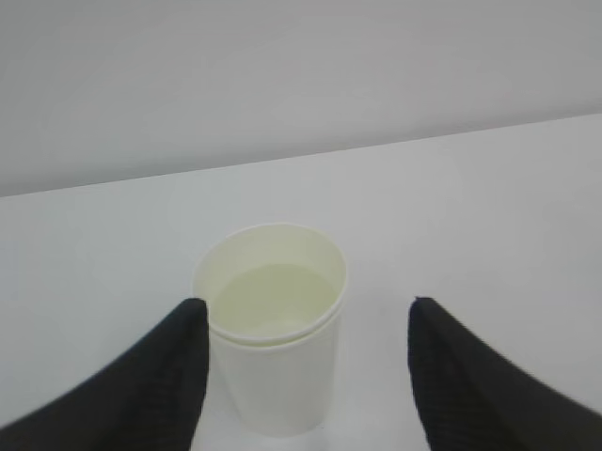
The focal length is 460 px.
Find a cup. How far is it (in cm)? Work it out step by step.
Pixel: (270, 284)
Edges: (251, 426), (277, 223)
Size in the image = sqrt((277 - 251)^2 + (426 - 223)^2) = 205 px
Real size: about 10.2 cm
Depth = focal length * real size / size in the image = 460 * 10.2 / 205 = 22.9 cm
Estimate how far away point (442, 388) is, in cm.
9.1
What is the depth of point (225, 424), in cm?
23.9
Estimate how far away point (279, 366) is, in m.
0.185
